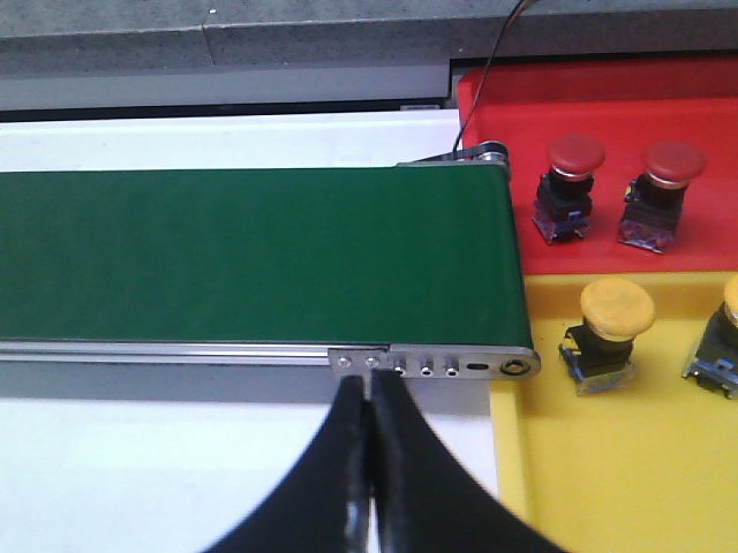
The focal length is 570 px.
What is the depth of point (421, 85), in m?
0.558
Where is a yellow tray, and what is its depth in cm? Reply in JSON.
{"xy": [629, 469], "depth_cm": 32.1}
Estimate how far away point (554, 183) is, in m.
0.404
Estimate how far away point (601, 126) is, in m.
0.522
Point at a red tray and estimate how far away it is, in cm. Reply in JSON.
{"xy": [626, 103], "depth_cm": 53.9}
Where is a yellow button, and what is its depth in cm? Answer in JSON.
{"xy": [618, 310], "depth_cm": 30.1}
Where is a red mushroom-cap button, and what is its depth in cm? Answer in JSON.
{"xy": [574, 154], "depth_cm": 38.2}
